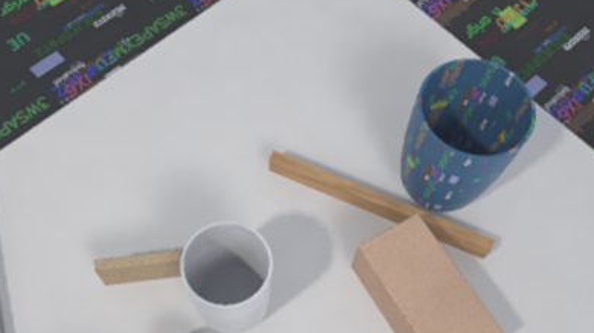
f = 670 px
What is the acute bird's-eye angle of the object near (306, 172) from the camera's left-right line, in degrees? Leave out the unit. 24
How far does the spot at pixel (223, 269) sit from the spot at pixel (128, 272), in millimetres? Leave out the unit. 73
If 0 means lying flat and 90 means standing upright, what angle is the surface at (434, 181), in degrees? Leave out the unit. 87
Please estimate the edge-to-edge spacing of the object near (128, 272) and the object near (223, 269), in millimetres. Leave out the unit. 10
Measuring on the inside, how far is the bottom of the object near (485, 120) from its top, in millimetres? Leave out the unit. 101
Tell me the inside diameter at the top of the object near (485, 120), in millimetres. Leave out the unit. 78
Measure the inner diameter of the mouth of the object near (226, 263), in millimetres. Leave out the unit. 57
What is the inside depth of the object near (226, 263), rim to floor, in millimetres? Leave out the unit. 81
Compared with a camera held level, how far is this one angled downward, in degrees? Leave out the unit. 62
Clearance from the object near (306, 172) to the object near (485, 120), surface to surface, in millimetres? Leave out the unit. 10
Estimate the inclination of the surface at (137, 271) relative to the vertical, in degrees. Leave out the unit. 1
